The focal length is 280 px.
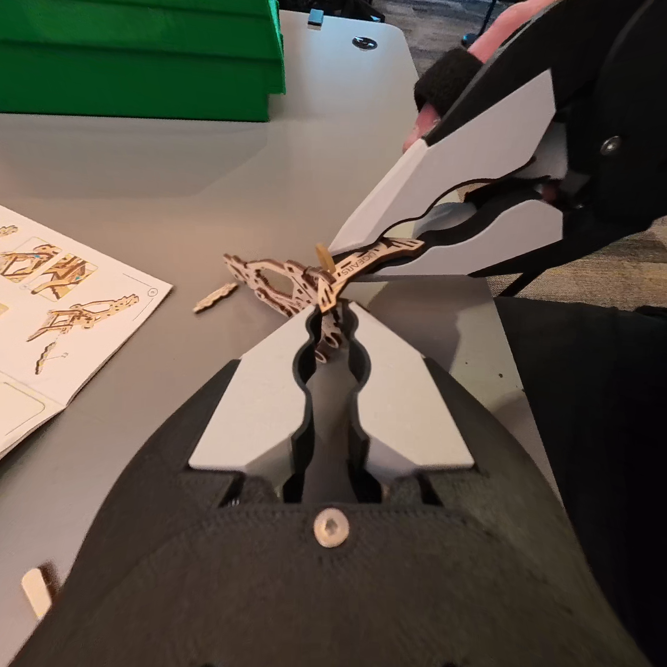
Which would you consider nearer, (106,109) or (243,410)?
(243,410)

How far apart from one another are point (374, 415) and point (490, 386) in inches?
5.53

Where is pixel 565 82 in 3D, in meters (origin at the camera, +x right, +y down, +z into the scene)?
(0.076, -0.083, 0.092)

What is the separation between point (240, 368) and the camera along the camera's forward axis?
0.297 ft

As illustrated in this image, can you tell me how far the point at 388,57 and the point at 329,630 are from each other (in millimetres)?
535

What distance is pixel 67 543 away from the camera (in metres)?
0.126

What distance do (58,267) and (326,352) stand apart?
18.6cm

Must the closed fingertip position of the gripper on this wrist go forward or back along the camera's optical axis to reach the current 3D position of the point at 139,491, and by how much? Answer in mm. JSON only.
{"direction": "back", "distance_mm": 93}

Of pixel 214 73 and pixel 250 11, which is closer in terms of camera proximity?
pixel 250 11

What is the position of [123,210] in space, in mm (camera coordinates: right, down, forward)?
(-160, -94, 213)

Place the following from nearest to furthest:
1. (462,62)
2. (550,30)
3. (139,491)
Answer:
(139,491) → (550,30) → (462,62)

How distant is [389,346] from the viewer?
0.330 ft

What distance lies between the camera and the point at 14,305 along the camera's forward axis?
0.169m

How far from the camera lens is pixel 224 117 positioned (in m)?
0.272

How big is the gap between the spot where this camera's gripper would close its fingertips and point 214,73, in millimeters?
246

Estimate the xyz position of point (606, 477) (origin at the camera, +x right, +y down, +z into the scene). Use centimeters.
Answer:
(16.0, 8.4, 16.4)

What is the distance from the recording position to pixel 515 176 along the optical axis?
125 millimetres

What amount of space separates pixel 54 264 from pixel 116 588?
226 mm

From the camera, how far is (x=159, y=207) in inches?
8.59

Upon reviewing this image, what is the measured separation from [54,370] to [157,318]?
5.7cm

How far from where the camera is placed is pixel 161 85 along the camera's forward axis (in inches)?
9.52

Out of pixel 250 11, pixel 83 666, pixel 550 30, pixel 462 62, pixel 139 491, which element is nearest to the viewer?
pixel 83 666

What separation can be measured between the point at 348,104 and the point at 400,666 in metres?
0.408

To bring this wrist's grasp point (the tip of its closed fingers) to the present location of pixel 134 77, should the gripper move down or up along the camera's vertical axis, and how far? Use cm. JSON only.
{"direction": "up", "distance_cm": 19.9}

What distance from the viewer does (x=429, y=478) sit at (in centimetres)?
6.1

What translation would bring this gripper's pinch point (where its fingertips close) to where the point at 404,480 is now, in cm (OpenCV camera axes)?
(1.5, 4.7, -9.2)
